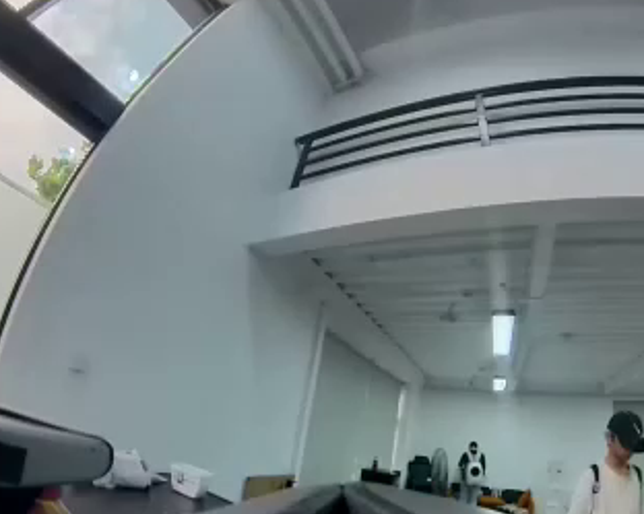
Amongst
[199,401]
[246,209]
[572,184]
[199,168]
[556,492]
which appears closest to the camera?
[572,184]

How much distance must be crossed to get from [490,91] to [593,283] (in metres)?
1.766

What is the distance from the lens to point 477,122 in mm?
2048

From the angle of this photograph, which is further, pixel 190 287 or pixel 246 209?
pixel 246 209

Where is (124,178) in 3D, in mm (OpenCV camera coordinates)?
(-1075, -465, 1605)

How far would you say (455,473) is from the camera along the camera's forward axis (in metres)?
4.375

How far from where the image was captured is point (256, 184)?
2.519m

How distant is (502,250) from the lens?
2.126 meters

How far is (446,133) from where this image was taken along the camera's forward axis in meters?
2.172

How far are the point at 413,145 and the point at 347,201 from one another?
72.0cm

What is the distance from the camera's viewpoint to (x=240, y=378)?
209.1 centimetres

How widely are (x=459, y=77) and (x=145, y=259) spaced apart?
291.1 centimetres

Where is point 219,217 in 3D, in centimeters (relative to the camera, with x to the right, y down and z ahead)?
(-70.4, -28.4, 215.7)

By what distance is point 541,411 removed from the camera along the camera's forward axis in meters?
4.178

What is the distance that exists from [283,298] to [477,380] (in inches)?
163.26

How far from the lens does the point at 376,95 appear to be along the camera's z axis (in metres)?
3.089

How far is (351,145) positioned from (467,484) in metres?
5.479

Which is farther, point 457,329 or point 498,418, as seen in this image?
point 498,418

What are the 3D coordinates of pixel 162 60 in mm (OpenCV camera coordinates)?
(-1162, -1476, 2086)

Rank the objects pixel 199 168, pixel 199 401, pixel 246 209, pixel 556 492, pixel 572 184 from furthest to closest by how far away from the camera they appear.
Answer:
pixel 556 492, pixel 246 209, pixel 199 168, pixel 199 401, pixel 572 184

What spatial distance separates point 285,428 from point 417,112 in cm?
286.6

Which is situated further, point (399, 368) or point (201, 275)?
point (399, 368)

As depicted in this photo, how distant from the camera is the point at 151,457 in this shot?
138.9cm
